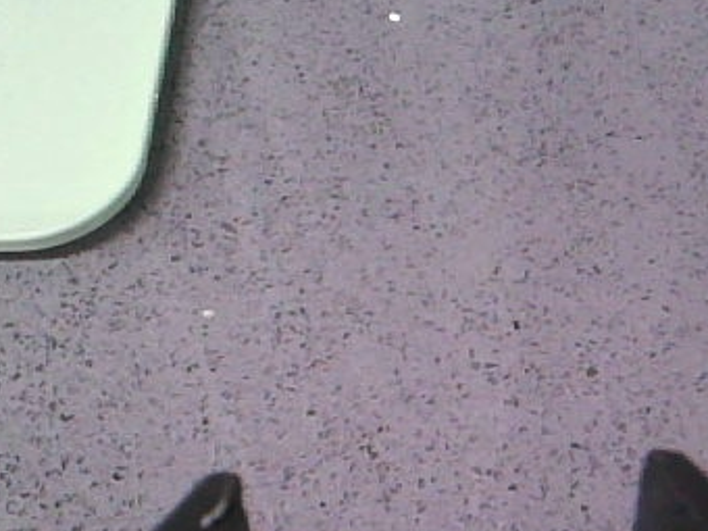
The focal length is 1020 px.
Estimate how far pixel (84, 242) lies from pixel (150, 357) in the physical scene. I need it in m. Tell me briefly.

Pixel (150, 357) and pixel (84, 242) sit about 0.051 metres from each other.

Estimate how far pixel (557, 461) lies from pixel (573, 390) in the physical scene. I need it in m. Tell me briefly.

Pixel (573, 390) and pixel (557, 461) sit about 0.023 metres from each other.

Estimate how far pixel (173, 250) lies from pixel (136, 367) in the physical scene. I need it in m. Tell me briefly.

Pixel (136, 367) and pixel (173, 250) sit about 0.043 metres from each other.

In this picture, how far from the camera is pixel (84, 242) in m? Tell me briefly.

Along the camera's viewing axis, pixel (84, 242) is 0.341 metres out.

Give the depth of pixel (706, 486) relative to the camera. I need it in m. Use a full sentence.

From the viewpoint of this photo, pixel (706, 486) is 0.100 metres away.

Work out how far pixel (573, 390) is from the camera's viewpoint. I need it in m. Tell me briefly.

The scene depth at pixel (573, 390) is 0.296 metres.

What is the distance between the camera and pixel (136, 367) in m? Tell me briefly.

Pixel (136, 367) has a depth from the camera of 0.312 metres.

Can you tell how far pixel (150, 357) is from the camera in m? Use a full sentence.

Seen from the camera, pixel (150, 357) lies at a depth of 0.314 metres.

